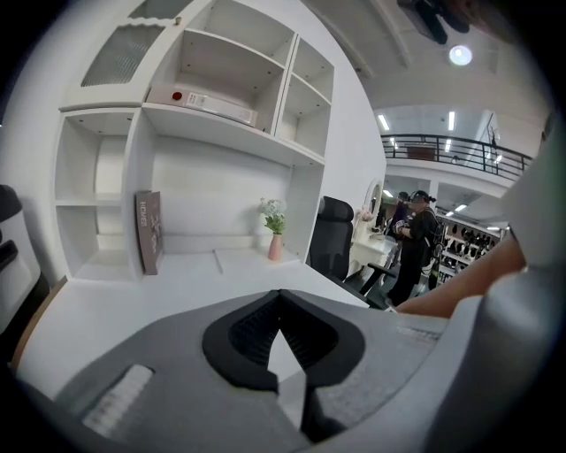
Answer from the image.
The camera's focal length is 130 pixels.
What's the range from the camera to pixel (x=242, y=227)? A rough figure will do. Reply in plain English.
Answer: About 0.69 meters from the camera.
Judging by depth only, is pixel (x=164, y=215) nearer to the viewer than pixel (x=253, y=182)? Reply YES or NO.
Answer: YES
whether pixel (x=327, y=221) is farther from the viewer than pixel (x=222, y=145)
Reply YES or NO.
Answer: YES
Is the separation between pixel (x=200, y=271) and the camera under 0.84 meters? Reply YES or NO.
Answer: YES
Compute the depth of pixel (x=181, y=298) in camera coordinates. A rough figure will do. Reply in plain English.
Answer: Looks like 0.30 meters.
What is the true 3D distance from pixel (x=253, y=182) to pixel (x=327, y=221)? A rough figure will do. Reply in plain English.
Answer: About 0.60 meters.
